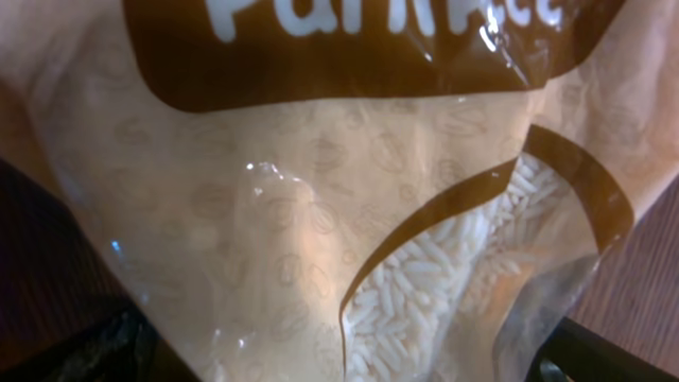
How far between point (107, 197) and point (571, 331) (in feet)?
0.293

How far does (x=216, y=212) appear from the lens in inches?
1.81

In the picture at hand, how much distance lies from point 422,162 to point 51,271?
0.328 ft

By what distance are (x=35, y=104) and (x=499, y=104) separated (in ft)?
0.199

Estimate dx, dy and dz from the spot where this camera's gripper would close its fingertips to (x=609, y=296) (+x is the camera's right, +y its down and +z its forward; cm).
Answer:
(8.7, -0.1, 1.3)

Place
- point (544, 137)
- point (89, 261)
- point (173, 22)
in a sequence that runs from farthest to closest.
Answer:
point (89, 261) → point (544, 137) → point (173, 22)

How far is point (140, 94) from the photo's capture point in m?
0.042

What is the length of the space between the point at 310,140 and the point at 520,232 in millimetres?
50

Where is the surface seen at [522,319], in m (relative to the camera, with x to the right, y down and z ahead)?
(0.041, 0.029, 0.076)

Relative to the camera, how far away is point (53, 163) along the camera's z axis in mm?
43

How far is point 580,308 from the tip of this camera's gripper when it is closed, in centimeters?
8.0

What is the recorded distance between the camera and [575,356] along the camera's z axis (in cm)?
6.9

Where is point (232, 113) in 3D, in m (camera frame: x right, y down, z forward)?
(-0.014, -0.010, 0.045)

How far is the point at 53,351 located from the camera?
0.065m

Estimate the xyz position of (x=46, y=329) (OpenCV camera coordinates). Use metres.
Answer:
(-0.083, 0.040, 0.097)

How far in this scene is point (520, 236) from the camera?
0.071m

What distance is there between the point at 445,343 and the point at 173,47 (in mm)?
86

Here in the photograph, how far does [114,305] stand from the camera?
0.095 metres

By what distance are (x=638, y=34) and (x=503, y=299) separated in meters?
0.055

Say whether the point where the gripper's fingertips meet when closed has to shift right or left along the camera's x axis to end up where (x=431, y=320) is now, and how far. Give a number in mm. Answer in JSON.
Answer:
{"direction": "right", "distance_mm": 17}

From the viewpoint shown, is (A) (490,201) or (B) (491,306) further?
(B) (491,306)

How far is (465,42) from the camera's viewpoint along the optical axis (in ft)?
0.149

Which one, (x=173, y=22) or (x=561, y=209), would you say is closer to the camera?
(x=173, y=22)

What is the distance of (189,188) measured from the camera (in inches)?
1.77

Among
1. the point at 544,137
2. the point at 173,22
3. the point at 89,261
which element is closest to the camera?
the point at 173,22

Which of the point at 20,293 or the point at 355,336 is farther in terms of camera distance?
the point at 20,293
